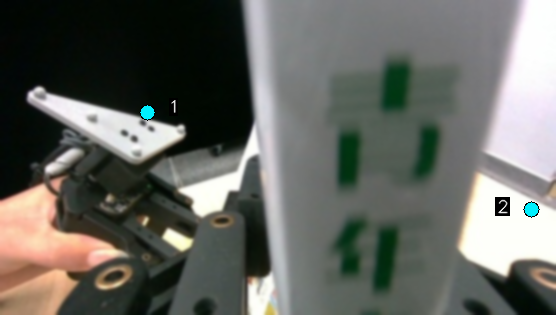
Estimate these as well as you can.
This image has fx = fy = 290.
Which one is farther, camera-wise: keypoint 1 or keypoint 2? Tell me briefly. Keypoint 1, it's more distant.
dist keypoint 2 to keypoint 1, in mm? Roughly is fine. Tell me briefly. Around 1247 millimetres.
